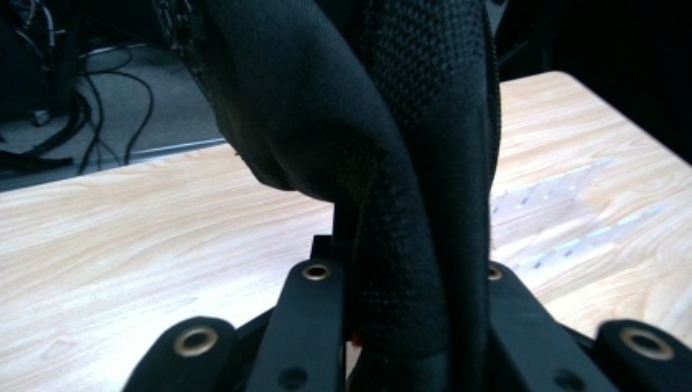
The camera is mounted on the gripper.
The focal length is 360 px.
If you stretched a string from the black woven fabric at pixel column 384, row 146 straight to the spot at pixel column 475, row 358, how long would it be in cm? Round it. Say it as you would aloud. Four centimetres
How much depth separates the spot at pixel column 475, row 358 from the spot at pixel column 36, row 289 in cm? Round it. Say it as you would aloud. Twenty-two centimetres
How much distance lies between the spot at pixel column 82, row 319 and the spot at pixel column 36, row 289, point to point in cm? Round it. Say it as you would aloud. Four centimetres
Straight-line distance, the spot at pixel column 294, row 298 to the spot at pixel column 185, row 309 in cm? Round it. Say it as you would aloud. Thirty-one centimetres
